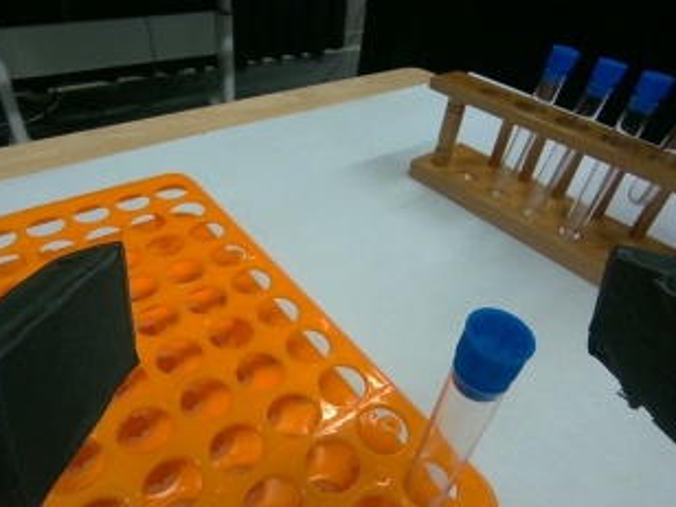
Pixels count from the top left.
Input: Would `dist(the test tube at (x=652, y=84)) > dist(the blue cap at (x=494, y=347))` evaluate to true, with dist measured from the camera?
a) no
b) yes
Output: b)
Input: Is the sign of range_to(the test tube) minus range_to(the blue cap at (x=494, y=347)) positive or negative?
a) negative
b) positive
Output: b)
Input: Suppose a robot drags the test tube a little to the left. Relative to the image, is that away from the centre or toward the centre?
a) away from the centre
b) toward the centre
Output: b)
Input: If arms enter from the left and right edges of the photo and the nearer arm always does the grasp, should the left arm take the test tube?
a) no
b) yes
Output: a)
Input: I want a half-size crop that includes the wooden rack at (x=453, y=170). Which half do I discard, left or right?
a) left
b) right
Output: a)
